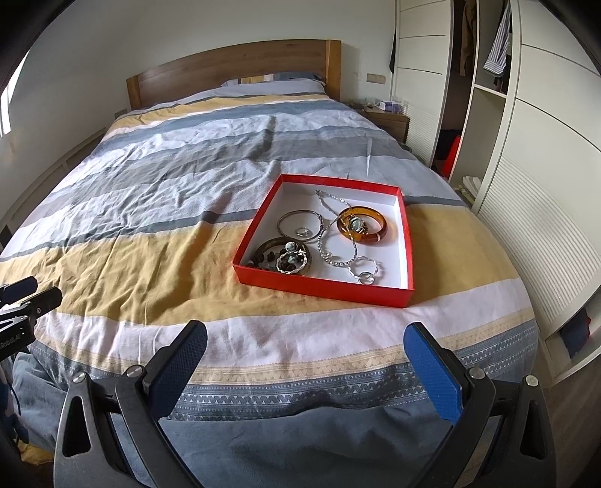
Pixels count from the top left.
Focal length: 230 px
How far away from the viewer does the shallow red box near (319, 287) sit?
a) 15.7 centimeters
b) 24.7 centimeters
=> b) 24.7 centimeters
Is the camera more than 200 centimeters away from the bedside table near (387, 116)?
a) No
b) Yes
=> a) No
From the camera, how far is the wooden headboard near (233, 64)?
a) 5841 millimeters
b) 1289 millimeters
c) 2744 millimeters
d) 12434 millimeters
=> b) 1289 millimeters
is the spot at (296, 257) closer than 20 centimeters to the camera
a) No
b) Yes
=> a) No
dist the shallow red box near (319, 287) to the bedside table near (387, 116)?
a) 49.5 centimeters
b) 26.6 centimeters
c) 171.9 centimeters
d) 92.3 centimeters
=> c) 171.9 centimeters
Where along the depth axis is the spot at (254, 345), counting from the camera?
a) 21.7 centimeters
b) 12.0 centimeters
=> a) 21.7 centimeters
